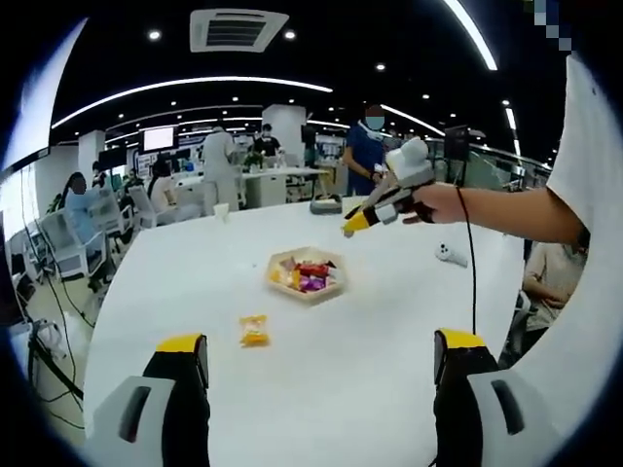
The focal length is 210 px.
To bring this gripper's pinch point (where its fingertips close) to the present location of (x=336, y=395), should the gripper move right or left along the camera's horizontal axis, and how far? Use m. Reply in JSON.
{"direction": "right", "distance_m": 0.030}

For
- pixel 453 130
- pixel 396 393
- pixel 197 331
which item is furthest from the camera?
pixel 453 130

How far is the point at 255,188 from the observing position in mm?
2877

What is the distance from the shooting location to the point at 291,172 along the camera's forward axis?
3093 mm

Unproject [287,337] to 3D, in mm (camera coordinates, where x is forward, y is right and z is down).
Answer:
(341, -53, 177)

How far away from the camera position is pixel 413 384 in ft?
0.783

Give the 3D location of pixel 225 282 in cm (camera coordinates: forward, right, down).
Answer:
(47.9, -23.2, 11.1)

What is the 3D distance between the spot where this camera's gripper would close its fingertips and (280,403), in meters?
0.211

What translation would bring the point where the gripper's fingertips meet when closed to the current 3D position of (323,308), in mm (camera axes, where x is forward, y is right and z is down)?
(293, 16, 97)

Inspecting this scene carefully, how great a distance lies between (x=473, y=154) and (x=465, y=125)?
455.8 centimetres

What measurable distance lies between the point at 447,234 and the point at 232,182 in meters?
2.207

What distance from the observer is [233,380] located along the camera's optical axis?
9.56 inches

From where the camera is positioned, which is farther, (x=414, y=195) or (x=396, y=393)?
(x=414, y=195)

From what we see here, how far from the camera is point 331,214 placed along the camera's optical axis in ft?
3.357

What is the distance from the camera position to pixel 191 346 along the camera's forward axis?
0.080m

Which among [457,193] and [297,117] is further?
[297,117]

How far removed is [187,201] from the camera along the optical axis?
222.4 cm

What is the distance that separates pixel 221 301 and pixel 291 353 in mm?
209

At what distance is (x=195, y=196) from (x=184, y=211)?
0.395m

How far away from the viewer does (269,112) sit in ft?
16.752

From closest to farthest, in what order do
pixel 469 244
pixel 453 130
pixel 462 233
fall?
pixel 469 244
pixel 462 233
pixel 453 130

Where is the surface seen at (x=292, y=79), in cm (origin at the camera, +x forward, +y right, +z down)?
(328.3, -50.3, -327.3)

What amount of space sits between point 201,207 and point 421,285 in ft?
8.464

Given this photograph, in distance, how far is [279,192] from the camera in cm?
295.4

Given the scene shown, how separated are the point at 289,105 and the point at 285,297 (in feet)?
20.320

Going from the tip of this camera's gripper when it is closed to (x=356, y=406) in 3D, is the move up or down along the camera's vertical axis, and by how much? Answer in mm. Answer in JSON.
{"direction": "down", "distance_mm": 186}
